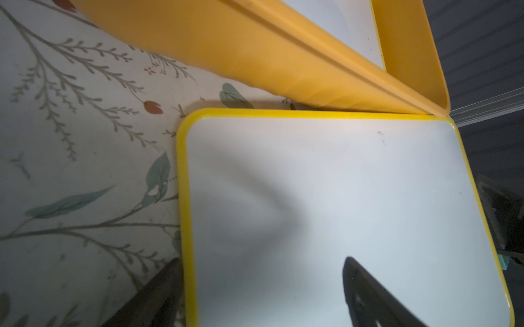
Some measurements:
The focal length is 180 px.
In the gripper frame, the whiteboard at <308, 192>'s up/down displacement from the approach line is 0.5 in up.
Along the tool axis, the whiteboard at <308, 192> sits beyond the tool tip by 1.7 in.
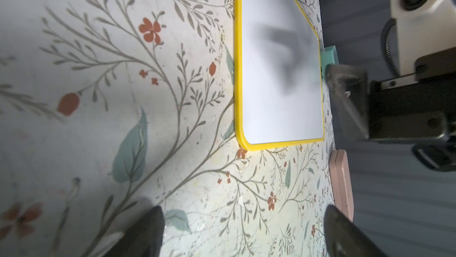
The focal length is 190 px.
In the gripper frame, the floral table cover at <103, 34>'s up/down displacement from the approach line is 3.1 in up.
Along the tool axis, the whiteboard at <278, 77> sits beyond the tool tip by 6.3 in.
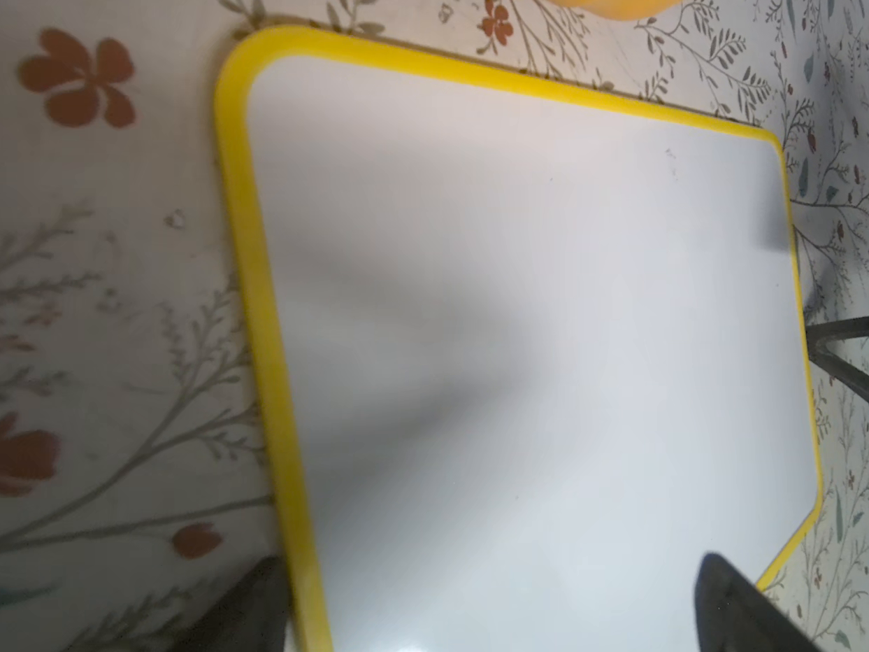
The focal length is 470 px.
In the gripper frame, the floral table cover at <42, 486>'s up/down displacement from the approach line is 1.2 in up.
Along the tool axis, the whiteboard at <517, 250> sits beyond the tool tip by 2.9 in.
